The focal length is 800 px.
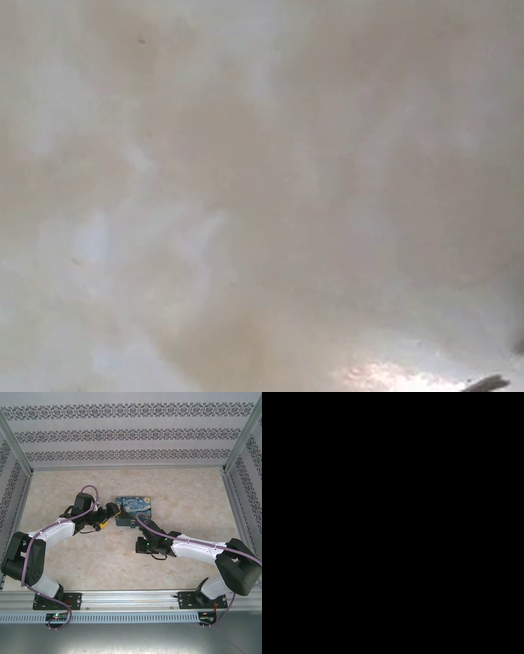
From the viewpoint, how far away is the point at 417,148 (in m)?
0.127

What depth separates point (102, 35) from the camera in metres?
0.164

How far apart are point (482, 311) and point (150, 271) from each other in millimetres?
70

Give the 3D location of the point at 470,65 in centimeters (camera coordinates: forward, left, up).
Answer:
(11.9, -3.2, 2.0)

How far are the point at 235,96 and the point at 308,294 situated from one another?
38 millimetres

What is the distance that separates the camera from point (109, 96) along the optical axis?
166mm

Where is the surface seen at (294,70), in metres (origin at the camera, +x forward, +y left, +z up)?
(0.139, -0.006, 0.022)

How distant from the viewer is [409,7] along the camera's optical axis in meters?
0.124

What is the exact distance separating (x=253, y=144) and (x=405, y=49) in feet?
0.114

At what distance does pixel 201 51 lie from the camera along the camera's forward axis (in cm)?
15.0

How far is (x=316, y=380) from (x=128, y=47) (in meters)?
0.073

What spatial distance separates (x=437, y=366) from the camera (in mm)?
130

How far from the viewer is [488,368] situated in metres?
0.125

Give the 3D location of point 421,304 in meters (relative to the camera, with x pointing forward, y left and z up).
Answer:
(0.130, -0.027, -0.018)

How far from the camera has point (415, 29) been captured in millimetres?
124

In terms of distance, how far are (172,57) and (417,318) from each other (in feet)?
0.220

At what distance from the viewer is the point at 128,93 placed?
163mm

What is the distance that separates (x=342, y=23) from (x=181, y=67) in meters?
0.036
